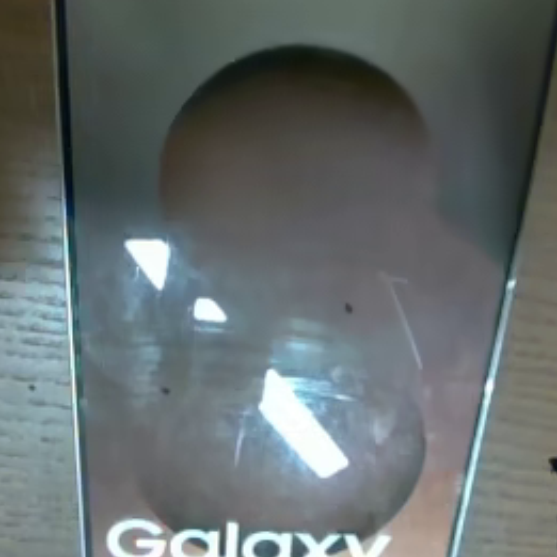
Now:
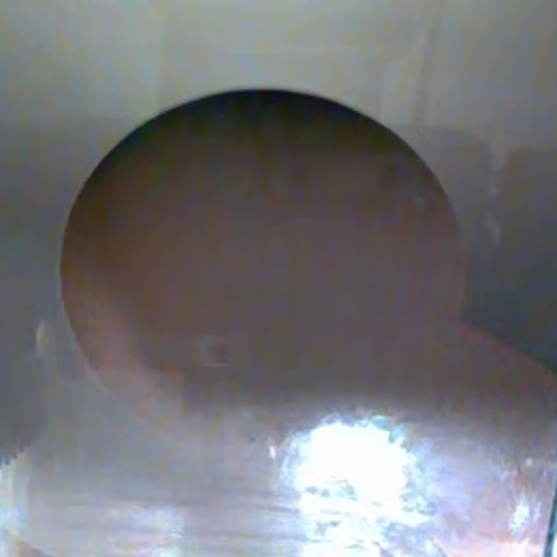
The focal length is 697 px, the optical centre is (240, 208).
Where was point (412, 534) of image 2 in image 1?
[388, 375]
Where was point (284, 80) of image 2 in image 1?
[322, 42]
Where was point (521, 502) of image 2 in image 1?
[468, 354]
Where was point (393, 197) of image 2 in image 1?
[389, 129]
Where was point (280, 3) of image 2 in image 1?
out of view
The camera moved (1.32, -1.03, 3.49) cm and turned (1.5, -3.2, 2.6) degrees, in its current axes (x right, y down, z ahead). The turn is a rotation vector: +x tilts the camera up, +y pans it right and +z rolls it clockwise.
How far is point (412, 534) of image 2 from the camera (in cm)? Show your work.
Match in image 1: (388, 375)
Lens distortion: small
With the camera's turn undone = (388, 375) rotated by (-1.5, 3.2, -2.6) degrees = (438, 389)
Disparity in y = 389 - 534 = -145 px
Pixels from centre = 389 - 208 = 181 px
Depth = (focal length * move down - pixels from centre * move ahead) / disparity = (697 * (-1.03) - 181 * 3.49) / (-145) = (-717.91 - 631.69) / (-145) = -1349.6 / (-145) = 9.3 cm
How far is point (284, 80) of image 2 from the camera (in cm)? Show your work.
Match in image 1: (322, 42)
Lens distortion: small
With the camera's turn undone = (322, 42) rotated by (-1.5, 3.2, -2.6) degrees = (354, 56)
Disparity in x = 354 - 284 = 70 px
Pixels from centre = 354 - 240 = 114 px
Depth = (focal length * move right - pixels from centre * move ahead) / disparity = (697 * 1.32 - 114 * 3.49) / 70 = (920.04 - 397.86) / 70 = 522.18 / 70 = 7.5 cm
